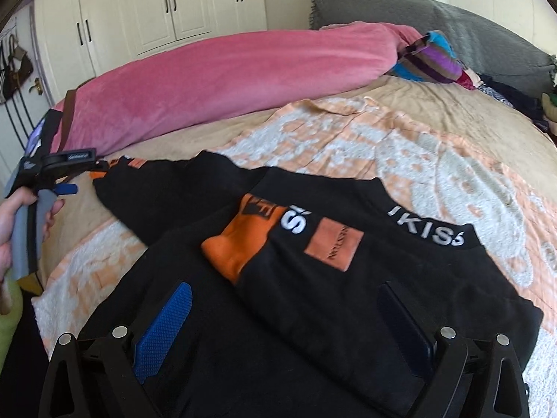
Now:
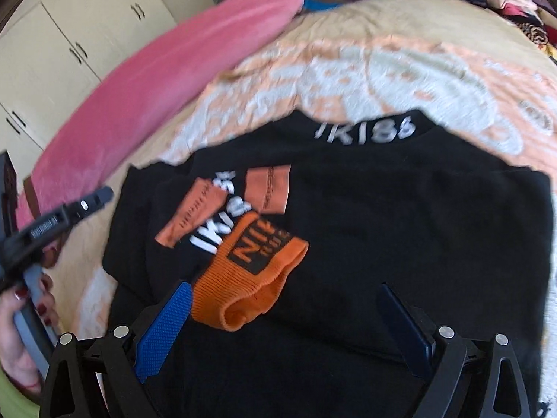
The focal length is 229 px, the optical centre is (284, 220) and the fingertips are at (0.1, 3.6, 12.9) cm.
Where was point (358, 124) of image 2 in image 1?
[425, 220]
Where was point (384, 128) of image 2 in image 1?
[444, 233]
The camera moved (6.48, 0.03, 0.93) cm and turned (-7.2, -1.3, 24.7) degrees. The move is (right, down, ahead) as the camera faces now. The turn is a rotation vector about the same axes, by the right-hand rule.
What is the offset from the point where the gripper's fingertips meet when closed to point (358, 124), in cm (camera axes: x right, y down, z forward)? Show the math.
Same point in image 1: (425, 220)
Lens distortion: too large to triangulate
Depth by eye ~ 18.6 cm
Right of the camera ~ 6.7 cm
Down from the camera ~ -8.6 cm
Offset = (right, down, depth) - fingertips = (6.7, -8.6, 18.6) - (0.1, 3.6, 12.9) = (6.6, -12.2, 5.7) cm
If I closed now, would that point be between the fingertips? no
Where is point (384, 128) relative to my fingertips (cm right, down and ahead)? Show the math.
Same point in image 1: (444, 233)
Lens distortion: too large to triangulate
Depth by eye ~ 17.5 cm
Right of the camera ~ 8.7 cm
Down from the camera ~ -8.0 cm
Offset = (right, down, depth) - fingertips = (8.7, -8.0, 17.5) - (0.1, 3.6, 12.9) = (8.6, -11.6, 4.6) cm
If I closed now, would that point be between the fingertips? no
